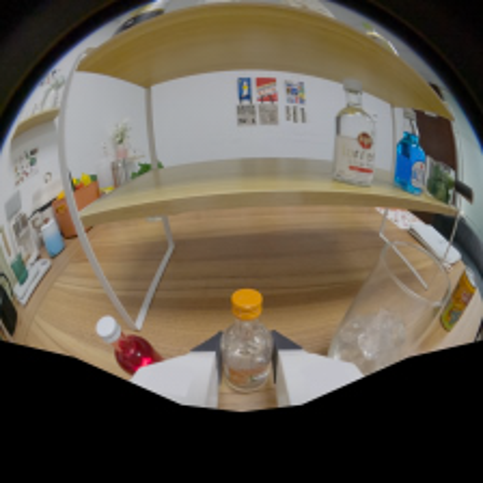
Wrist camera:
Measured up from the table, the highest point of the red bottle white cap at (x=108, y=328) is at 10 centimetres.
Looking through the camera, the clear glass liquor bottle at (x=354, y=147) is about 11 centimetres away.
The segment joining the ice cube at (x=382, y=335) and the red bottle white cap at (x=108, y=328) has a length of 17 centimetres.
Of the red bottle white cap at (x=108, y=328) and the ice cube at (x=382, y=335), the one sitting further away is the red bottle white cap.
